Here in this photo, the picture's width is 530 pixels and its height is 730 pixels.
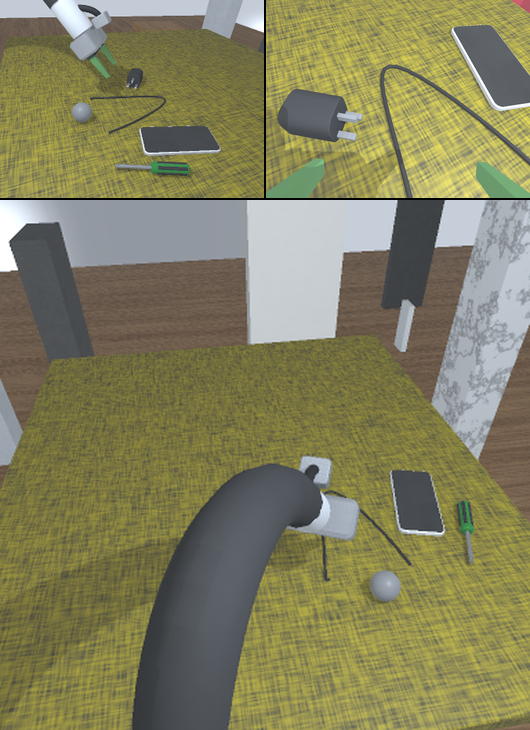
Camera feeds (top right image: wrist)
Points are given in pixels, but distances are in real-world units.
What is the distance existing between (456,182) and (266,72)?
0.828ft

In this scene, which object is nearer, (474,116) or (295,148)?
(295,148)

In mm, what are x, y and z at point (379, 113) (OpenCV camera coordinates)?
(-22, 16, 199)

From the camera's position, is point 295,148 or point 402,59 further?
point 402,59

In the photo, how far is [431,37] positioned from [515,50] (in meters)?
0.14

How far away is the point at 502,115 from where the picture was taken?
20.9cm

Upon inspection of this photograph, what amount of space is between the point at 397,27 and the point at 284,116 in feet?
0.69

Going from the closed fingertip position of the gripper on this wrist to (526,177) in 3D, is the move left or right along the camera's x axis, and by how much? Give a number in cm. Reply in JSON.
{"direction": "right", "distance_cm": 12.6}

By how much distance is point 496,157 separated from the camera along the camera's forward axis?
181 millimetres

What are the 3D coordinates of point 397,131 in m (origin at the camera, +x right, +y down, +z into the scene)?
(0.000, 0.036, 0.188)

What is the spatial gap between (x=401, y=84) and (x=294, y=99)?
120 millimetres

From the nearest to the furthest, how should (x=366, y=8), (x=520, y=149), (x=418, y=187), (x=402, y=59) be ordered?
1. (x=418, y=187)
2. (x=520, y=149)
3. (x=402, y=59)
4. (x=366, y=8)

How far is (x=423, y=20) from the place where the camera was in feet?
0.98

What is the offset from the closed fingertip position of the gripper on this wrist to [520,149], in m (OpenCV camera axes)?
(0.131, 0.017, 0.091)

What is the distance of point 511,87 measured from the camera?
0.22 metres

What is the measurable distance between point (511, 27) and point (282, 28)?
38.0 centimetres

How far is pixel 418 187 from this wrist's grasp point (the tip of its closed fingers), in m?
0.08

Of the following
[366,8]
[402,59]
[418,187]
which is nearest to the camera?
[418,187]

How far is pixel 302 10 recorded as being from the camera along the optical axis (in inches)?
11.44

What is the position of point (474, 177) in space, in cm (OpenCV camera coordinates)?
(7.4, 7.6, 16.9)

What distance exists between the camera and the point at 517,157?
0.600ft

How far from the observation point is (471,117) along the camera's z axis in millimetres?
204

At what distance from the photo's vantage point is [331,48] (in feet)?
0.81

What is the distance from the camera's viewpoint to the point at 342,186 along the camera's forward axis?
0.513 feet

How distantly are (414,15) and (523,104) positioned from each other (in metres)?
0.22

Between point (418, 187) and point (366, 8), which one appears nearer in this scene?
point (418, 187)

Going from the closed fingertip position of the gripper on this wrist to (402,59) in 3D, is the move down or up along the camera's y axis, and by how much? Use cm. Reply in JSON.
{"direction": "up", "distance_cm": 9.4}
